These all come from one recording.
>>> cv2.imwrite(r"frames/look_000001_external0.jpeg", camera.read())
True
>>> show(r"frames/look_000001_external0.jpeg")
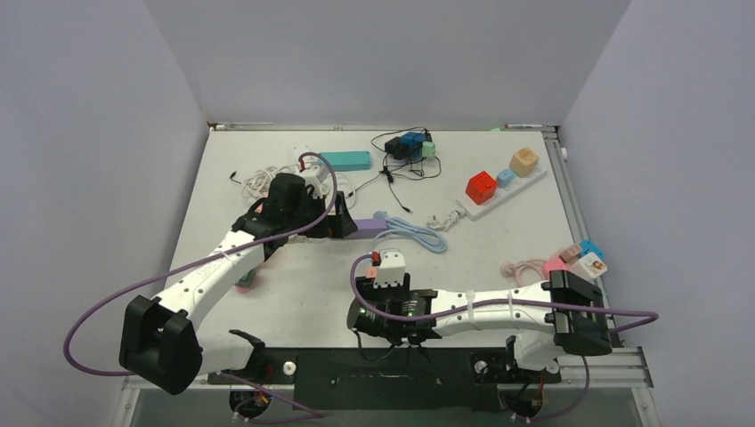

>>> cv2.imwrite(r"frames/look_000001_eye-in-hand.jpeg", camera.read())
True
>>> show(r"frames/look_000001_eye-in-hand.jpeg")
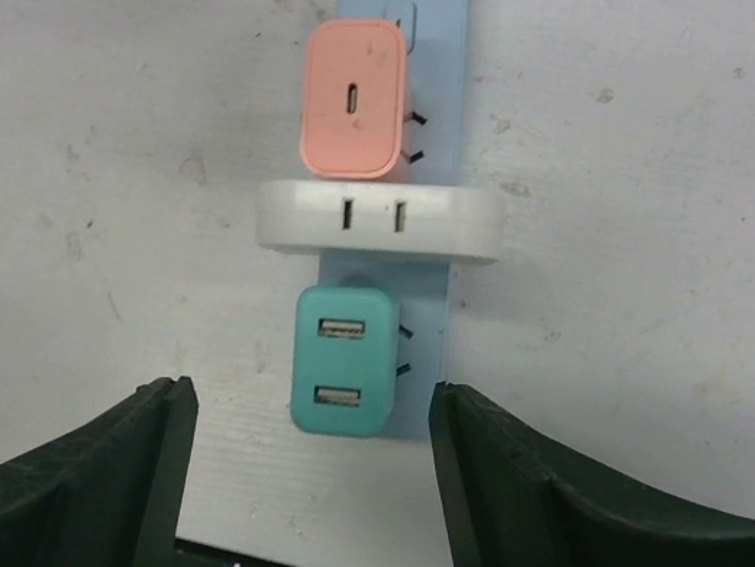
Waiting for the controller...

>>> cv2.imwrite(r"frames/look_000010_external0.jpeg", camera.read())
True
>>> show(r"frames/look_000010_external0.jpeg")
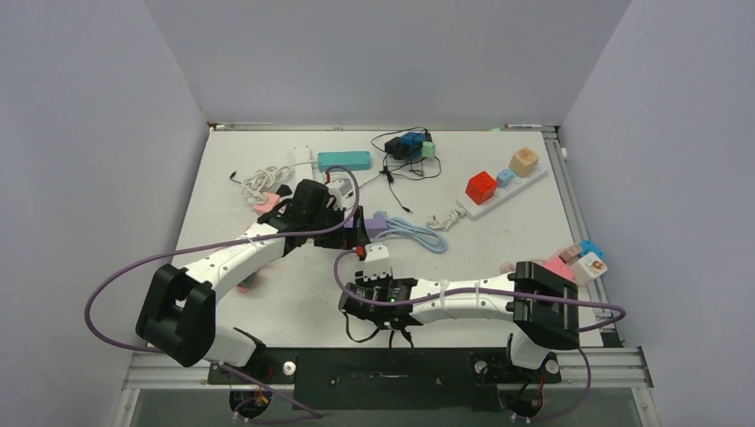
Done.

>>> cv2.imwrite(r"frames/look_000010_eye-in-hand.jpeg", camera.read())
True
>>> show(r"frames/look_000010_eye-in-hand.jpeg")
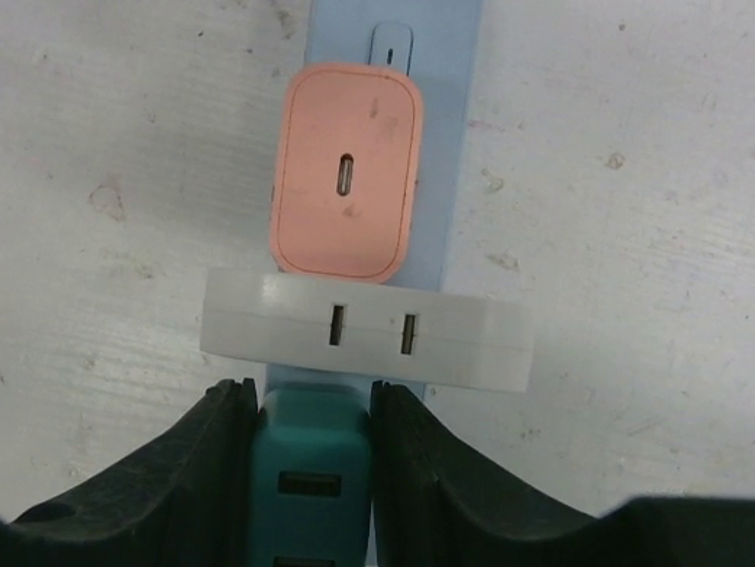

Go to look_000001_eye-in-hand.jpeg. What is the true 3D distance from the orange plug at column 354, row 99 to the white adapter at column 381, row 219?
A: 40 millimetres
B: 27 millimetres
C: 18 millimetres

A: 40 millimetres

